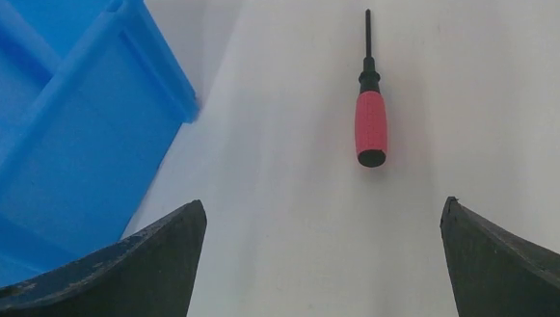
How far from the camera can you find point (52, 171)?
0.225 meters

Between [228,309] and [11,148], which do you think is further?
[228,309]

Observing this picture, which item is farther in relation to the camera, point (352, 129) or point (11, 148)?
point (352, 129)

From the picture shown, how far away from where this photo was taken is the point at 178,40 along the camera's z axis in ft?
1.225

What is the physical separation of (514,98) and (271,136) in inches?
6.75

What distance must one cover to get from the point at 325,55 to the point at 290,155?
92mm

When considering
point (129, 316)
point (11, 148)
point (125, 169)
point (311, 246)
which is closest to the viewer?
point (129, 316)

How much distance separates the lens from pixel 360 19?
33.8 cm

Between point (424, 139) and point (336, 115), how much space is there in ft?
0.211

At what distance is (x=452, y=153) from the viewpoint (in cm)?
26.1

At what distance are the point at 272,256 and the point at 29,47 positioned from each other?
10.12 inches

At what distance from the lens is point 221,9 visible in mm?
383

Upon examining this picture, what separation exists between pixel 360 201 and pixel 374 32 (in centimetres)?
14.8

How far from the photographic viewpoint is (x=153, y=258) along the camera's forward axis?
11.0 centimetres

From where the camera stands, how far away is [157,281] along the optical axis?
4.42 inches

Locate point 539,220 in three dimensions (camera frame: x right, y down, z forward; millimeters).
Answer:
(152, 36, 227)

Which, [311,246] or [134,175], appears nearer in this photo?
[311,246]

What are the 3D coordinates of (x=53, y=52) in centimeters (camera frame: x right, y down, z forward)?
(-18.0, -8.5, 35.6)

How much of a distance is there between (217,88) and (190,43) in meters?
0.060

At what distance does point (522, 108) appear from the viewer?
0.869 feet

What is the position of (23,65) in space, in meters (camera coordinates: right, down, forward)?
(-0.200, -0.073, 0.350)

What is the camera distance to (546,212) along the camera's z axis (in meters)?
0.228

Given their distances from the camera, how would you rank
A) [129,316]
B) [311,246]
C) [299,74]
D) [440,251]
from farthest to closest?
[299,74] → [311,246] → [440,251] → [129,316]
